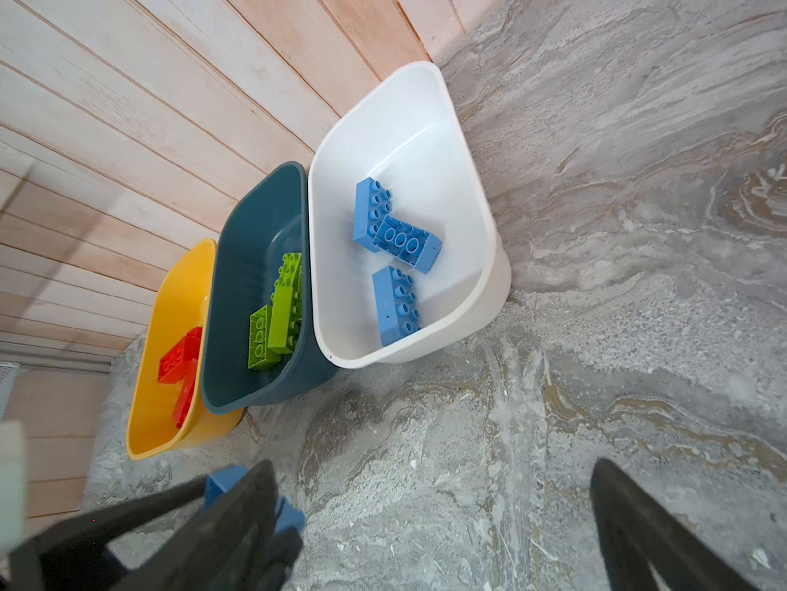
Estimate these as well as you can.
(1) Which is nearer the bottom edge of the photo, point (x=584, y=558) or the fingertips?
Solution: Point (x=584, y=558)
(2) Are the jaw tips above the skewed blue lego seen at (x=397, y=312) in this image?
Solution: No
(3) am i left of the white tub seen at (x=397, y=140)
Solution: No
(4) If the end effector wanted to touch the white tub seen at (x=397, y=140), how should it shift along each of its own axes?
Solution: Left by 4.5 cm, up by 6.4 cm, forward by 33.0 cm
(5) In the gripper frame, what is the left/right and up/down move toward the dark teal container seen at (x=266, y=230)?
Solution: Left by 23.4 cm, down by 4.4 cm
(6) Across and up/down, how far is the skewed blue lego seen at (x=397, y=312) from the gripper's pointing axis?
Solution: Left by 3.3 cm, down by 4.7 cm
